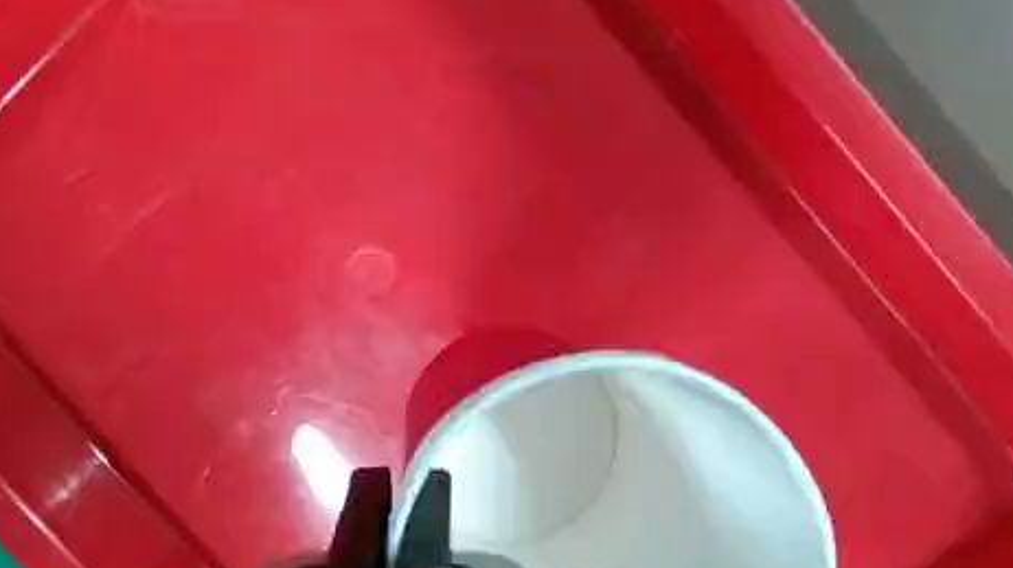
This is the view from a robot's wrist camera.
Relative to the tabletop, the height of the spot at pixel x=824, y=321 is 0 centimeters.
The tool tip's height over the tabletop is 10 centimeters.
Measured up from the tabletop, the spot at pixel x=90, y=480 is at 2 centimeters.
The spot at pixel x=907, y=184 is 3 centimeters above the tabletop.
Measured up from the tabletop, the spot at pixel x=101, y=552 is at 4 centimeters.
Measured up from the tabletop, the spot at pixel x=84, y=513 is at 3 centimeters.
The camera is 24 centimeters above the tabletop.
